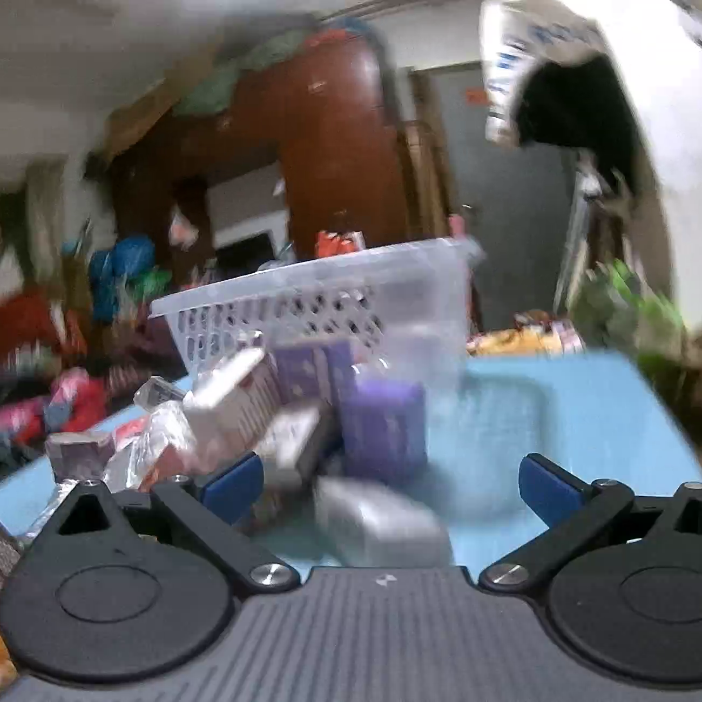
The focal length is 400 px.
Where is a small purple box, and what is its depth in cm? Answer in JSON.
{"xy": [383, 415], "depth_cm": 21.8}
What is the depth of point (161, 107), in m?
2.519
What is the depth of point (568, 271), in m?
1.759
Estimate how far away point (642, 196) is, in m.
1.051
